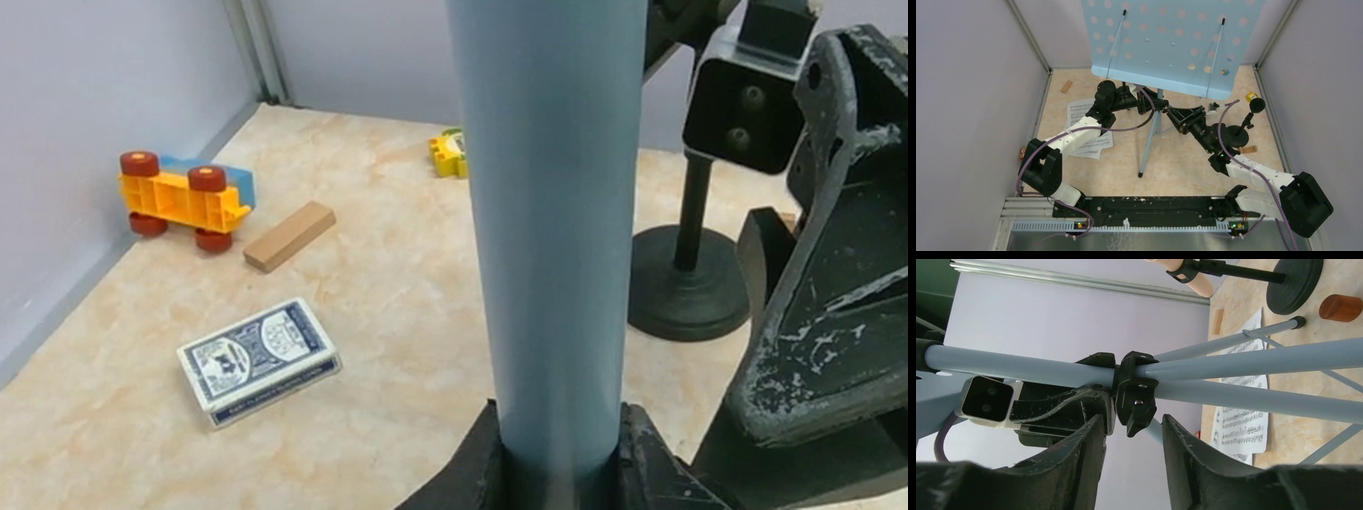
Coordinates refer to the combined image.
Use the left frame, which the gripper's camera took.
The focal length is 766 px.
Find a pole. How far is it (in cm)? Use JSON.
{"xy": [546, 167], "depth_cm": 7.7}
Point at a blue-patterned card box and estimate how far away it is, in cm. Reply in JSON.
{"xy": [260, 357], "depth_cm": 50.7}
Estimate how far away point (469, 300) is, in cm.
56.8
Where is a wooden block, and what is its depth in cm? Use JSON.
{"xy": [289, 235], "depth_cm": 60.4}
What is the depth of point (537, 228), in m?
0.083
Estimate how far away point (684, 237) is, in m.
0.542
